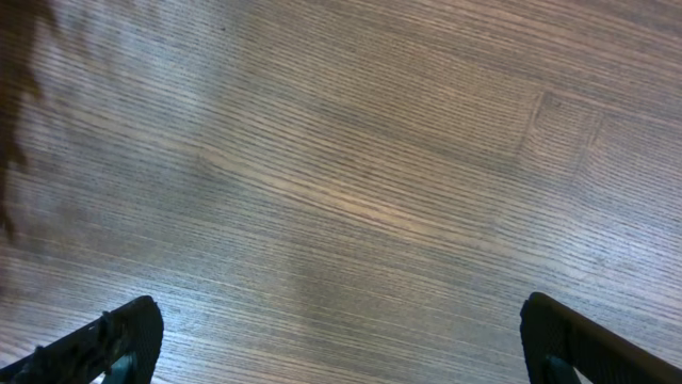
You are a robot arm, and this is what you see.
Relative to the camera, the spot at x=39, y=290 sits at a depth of 0.188 metres.
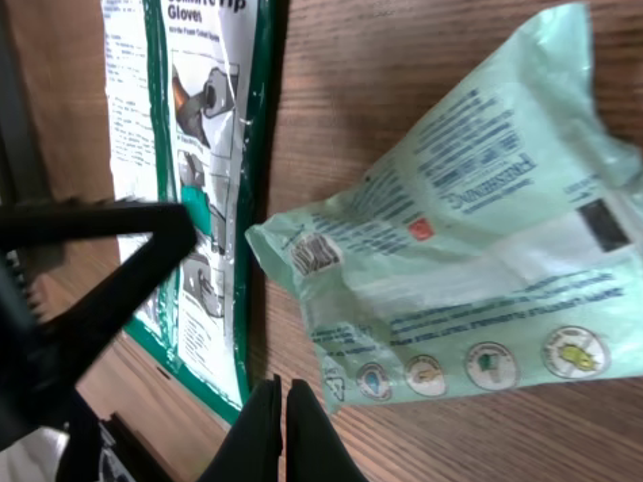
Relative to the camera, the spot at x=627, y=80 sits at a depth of 0.102 metres.
